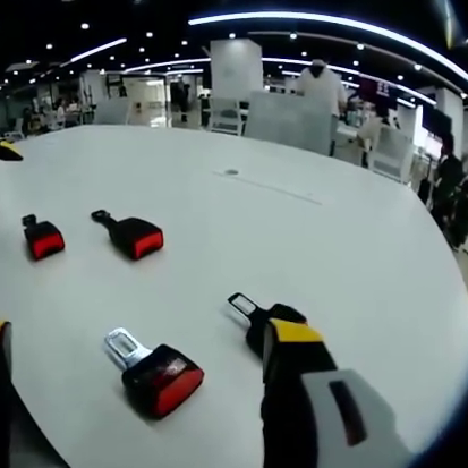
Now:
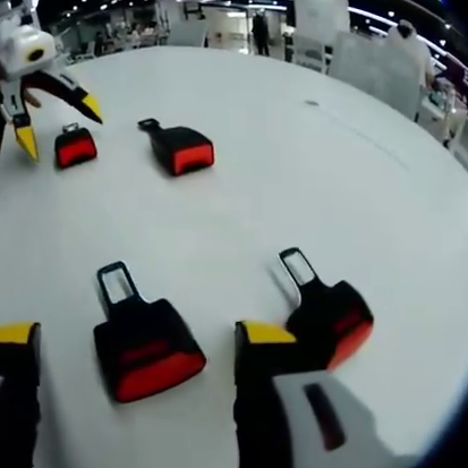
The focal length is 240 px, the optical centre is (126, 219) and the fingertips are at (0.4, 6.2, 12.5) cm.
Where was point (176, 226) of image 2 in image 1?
[147, 297]
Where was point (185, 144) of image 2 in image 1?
[140, 234]
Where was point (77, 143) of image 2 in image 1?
[47, 237]
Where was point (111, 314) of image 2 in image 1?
[127, 364]
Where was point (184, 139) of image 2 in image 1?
[137, 230]
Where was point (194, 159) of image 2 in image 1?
[149, 245]
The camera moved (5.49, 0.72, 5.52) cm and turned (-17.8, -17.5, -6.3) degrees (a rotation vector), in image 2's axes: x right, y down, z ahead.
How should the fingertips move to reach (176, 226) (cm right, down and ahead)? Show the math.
Match in image 1: (147, 297)
Lens distortion: small
With the camera's turn undone = (147, 297) rotated by (17.8, 17.5, 6.3) degrees = (217, 228)
Disparity in x = 217 - 176 = 41 px
Pixels from centre = 217 - 126 = 91 px
Depth = (focal length * move right - pixels from centre * move ahead) / disparity = (240 * 5.49 - 91 * 5.52) / 41 = (1317.6 - 502.32) / 41 = 815.28 / 41 = 19.9 cm
Right of the camera = (x - centre x) * depth / focal length = (176 - 126) * 19.9 / 240 = 4.1 cm
Down from the camera = (y - centre y) * depth / focal length = (226 - 219) * 19.9 / 240 = 0.6 cm
Offset = (right, down, depth) - fingertips = (4.1, 0.6, 19.9) - (0.4, 6.2, 12.5) = (3.7, -5.6, 7.4) cm
Would the fingertips close on that exact spot? no
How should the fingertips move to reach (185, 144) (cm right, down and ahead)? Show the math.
Match in image 1: (140, 234)
Lens distortion: small
With the camera's turn undone = (140, 234) rotated by (17.8, 17.5, 6.3) degrees = (222, 162)
Disparity in x = 222 - 185 = 37 px
Pixels from centre = 222 - 126 = 96 px
Depth = (focal length * move right - pixels from centre * move ahead) / disparity = (240 * 5.49 - 96 * 5.52) / 37 = (1317.6 - 529.92) / 37 = 787.68 / 37 = 21.3 cm
Right of the camera ≈ 5.6 cm
Down from the camera ≈ -7.1 cm
Offset = (right, down, depth) - fingertips = (5.6, -7.1, 21.3) - (0.4, 6.2, 12.5) = (5.2, -13.3, 8.8) cm
Would the fingertips close on that exact spot? no
